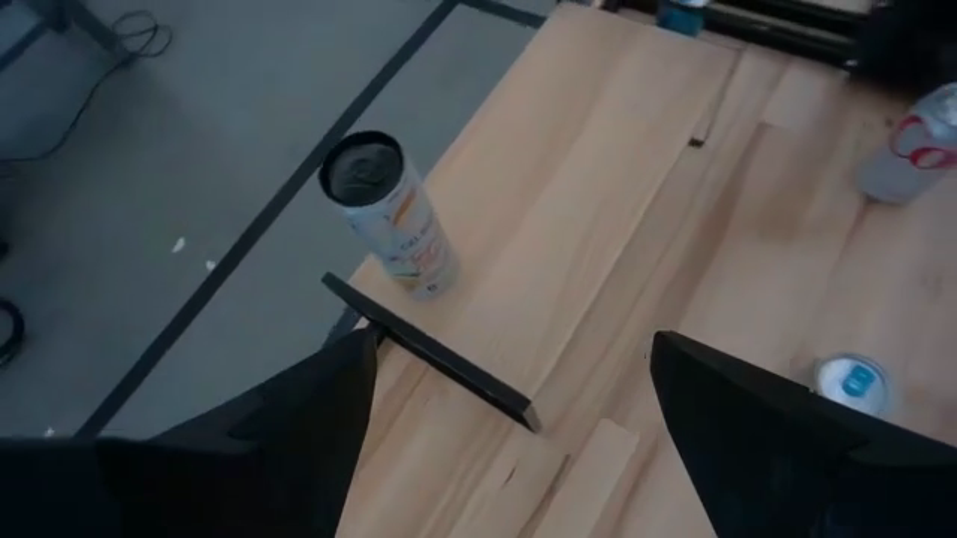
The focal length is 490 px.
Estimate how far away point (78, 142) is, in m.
2.041
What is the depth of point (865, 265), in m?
0.514
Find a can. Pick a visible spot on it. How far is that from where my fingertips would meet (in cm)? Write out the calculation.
Where the fingertips would meet: at (526, 358), depth ≈ 11.0 cm
Can: at (370, 181), depth ≈ 28.5 cm
Ahead = object depth - fingertip depth = 28.5 - 11.0 = 17.5 cm
Right of the fingertips ≈ -7.6 cm
Down from the fingertips ≈ -7.3 cm
Total distance = √(ahead² + right² + down²) = √(17.5² + (-7.6)² + (-7.3)²) = 20.4 cm
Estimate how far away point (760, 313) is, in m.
0.513
